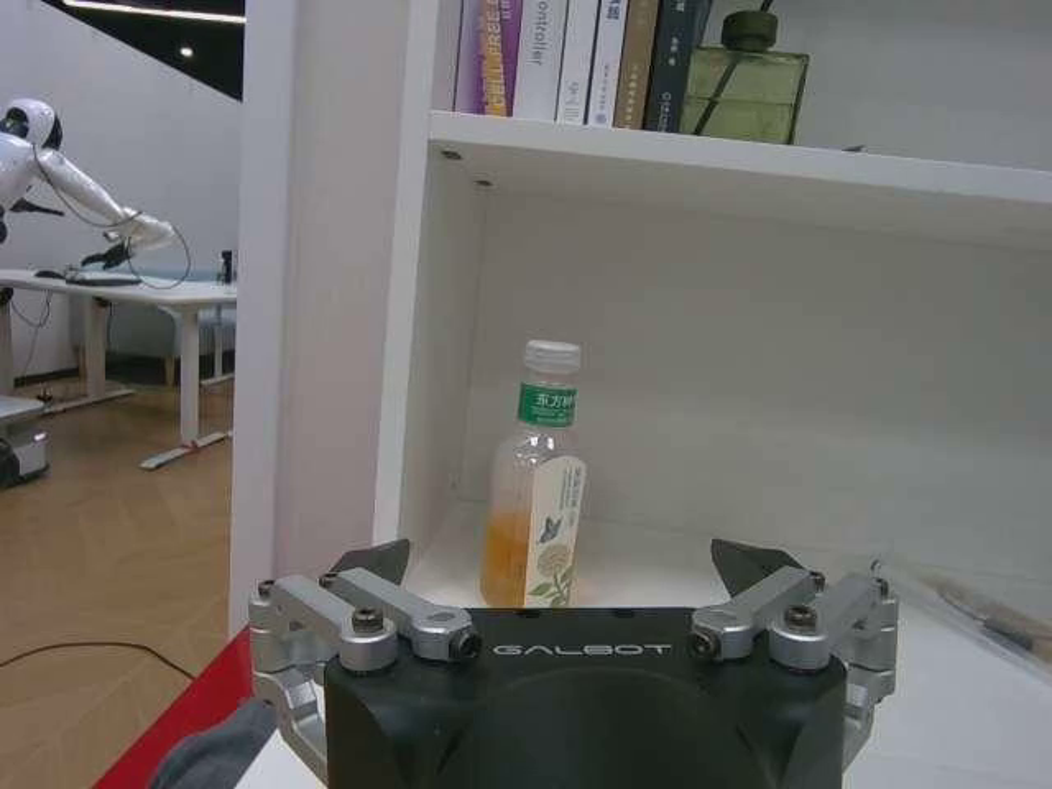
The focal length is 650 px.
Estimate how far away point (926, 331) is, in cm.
62.5
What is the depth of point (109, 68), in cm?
400.5
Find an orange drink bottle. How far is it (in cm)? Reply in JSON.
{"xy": [538, 495], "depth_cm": 45.0}
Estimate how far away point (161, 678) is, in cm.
147.9
